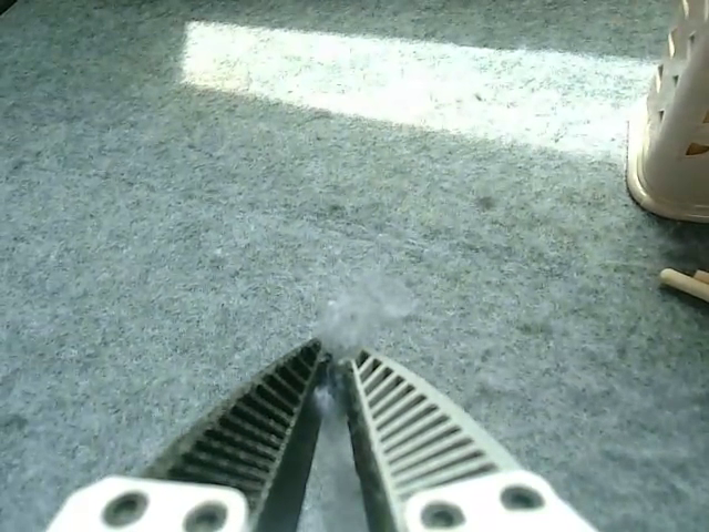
please estimate depth for pixel (40, 90)

In this image, the depth of pixel (40, 90) is roughly 13.2 inches.

please estimate depth for pixel (154, 318)

In this image, the depth of pixel (154, 318) is roughly 8.7 inches.

please estimate depth for pixel (158, 325)

In this image, the depth of pixel (158, 325) is roughly 8.6 inches.

